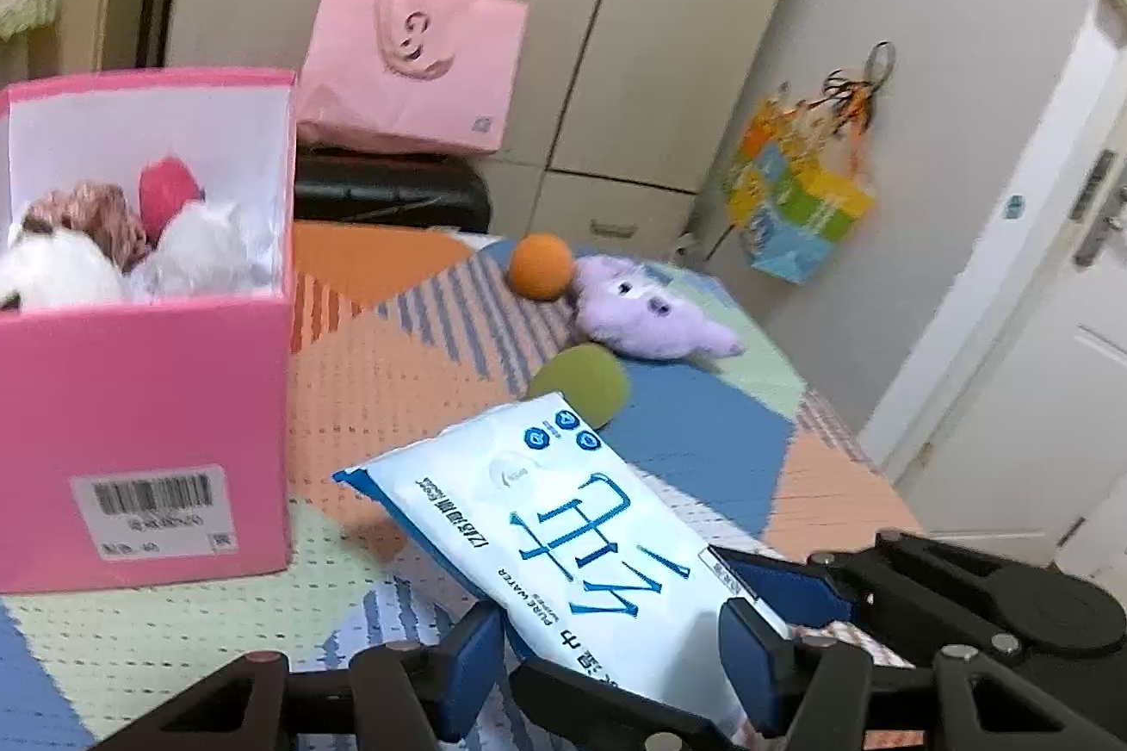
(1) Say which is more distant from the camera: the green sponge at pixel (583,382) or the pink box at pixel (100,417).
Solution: The green sponge
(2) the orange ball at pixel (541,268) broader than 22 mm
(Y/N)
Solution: Y
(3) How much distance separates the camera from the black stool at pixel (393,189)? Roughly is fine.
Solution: 811 mm
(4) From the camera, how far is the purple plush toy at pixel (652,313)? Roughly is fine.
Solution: 360 mm
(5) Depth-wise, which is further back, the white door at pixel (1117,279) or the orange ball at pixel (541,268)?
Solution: The white door
